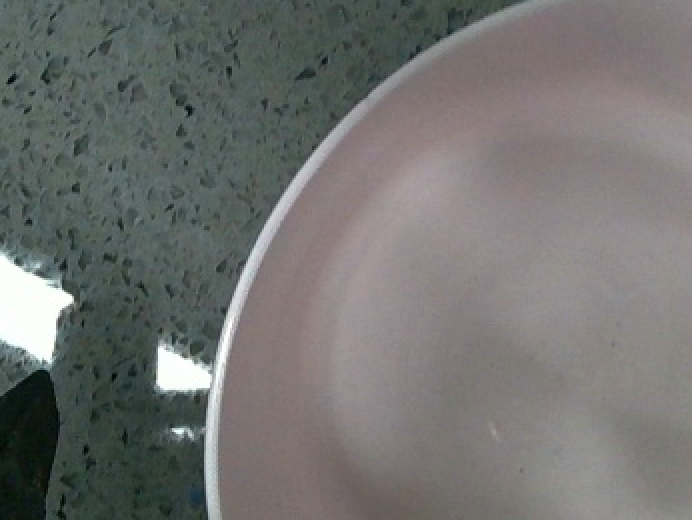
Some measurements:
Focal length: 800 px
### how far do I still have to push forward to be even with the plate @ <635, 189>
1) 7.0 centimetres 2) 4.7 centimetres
2) 4.7 centimetres

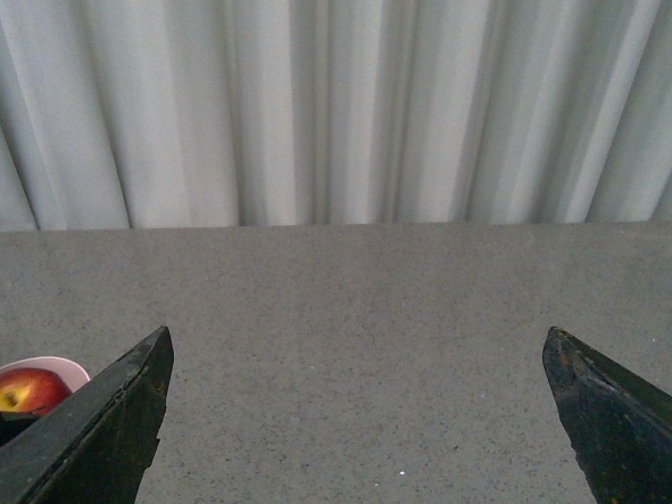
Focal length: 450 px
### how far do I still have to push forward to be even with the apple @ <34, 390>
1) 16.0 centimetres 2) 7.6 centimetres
1) 16.0 centimetres

